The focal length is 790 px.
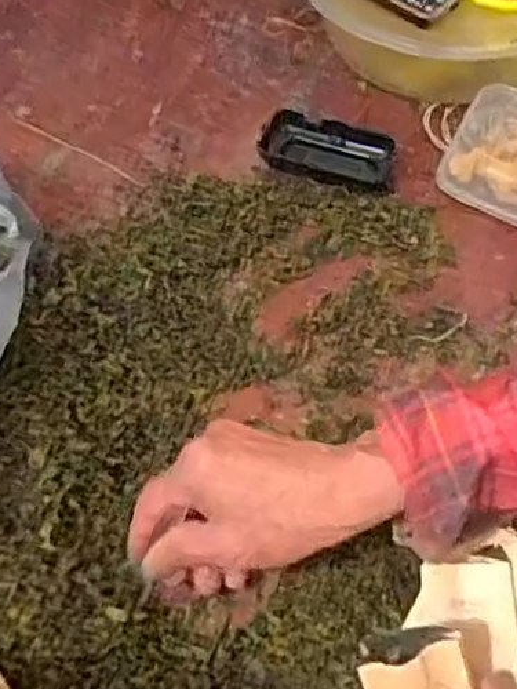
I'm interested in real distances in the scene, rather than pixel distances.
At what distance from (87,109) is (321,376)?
328 millimetres

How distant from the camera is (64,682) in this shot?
0.459 metres

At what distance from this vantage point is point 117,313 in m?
0.574

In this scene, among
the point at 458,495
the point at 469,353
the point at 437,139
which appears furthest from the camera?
the point at 437,139

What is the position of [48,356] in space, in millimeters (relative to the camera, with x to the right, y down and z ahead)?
(-133, 4, 545)

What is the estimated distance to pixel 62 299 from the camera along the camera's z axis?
1.870ft

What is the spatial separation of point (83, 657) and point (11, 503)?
93mm

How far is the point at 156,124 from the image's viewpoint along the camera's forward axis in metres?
0.680

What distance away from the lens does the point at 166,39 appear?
0.732 meters

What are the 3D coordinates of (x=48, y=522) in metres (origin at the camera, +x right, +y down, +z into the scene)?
(-0.116, 0.099, 0.493)

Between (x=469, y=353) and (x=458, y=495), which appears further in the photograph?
(x=469, y=353)

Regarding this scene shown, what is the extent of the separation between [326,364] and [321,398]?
1.02 inches

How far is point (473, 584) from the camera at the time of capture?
1.536 ft

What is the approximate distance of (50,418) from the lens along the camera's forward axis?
0.517m

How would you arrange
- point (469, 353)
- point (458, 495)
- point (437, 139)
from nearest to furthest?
1. point (458, 495)
2. point (469, 353)
3. point (437, 139)

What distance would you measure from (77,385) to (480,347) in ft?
0.905

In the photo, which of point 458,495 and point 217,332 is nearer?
point 458,495

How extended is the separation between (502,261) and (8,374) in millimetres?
358

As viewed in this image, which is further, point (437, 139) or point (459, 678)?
point (437, 139)

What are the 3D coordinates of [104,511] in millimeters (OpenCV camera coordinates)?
(-91, 99, 522)

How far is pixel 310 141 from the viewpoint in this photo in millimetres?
654

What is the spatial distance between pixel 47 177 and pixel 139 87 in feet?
0.382

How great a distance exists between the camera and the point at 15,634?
461 millimetres
